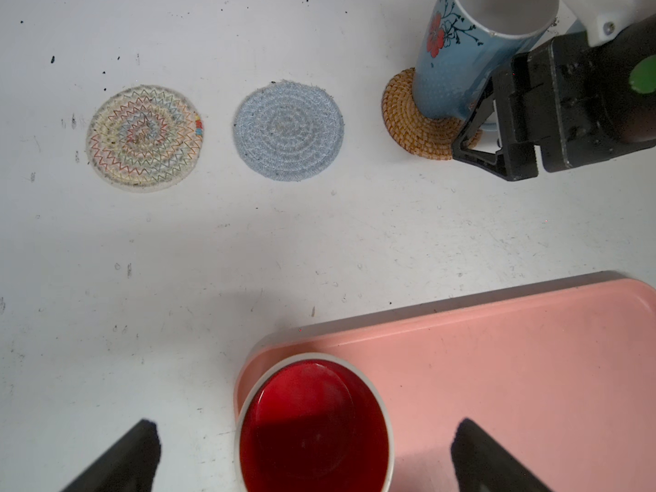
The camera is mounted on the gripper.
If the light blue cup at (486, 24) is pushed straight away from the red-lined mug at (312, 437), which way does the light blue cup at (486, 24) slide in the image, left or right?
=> Right
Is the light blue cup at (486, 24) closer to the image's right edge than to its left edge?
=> Yes
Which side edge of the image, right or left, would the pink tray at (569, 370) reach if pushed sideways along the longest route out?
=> Left
